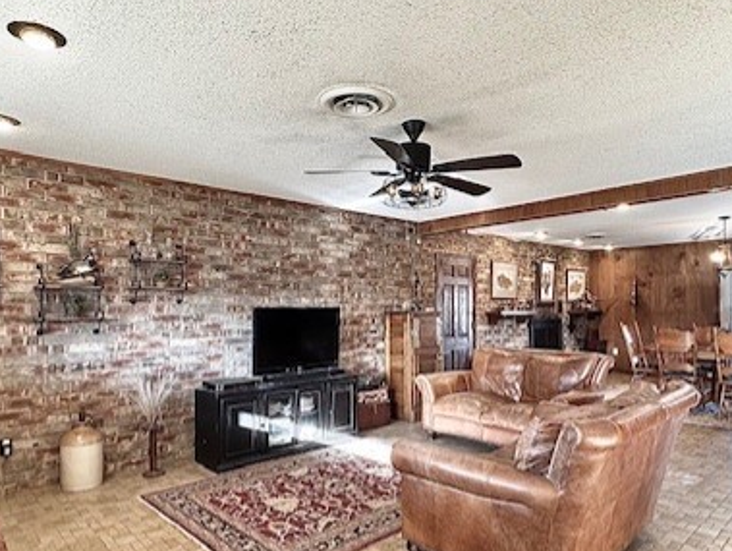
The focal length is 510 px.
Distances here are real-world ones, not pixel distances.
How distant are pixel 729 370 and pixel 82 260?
7.15 m

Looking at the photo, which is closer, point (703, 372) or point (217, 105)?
point (217, 105)

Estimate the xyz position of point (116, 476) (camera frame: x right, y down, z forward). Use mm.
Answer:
(-2105, 1709, 4163)

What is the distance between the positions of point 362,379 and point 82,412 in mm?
3123

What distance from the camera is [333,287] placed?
19.8 ft

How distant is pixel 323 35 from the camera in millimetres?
2208

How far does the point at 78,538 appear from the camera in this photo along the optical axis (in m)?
3.05

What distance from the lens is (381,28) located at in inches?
84.4

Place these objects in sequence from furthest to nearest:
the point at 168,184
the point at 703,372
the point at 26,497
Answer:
the point at 703,372
the point at 168,184
the point at 26,497

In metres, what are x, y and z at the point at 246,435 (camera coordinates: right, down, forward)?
(-1.08, 1.46, 4.46)

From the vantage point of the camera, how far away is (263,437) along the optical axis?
4.59m

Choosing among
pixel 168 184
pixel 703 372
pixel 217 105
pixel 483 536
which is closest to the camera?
pixel 483 536

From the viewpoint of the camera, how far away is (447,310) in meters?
7.50

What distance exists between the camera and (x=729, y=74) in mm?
2605

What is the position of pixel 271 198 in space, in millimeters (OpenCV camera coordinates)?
(-1001, -790, 5425)

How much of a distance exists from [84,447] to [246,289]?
2044 mm

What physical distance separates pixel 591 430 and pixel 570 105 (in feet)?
5.94

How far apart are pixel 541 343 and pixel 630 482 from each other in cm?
718

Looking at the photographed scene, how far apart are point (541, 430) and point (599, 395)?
1394 mm

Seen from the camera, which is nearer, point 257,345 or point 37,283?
point 37,283

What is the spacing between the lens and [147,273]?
4.54m

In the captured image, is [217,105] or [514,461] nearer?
[514,461]

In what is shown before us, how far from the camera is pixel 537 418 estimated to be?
253cm
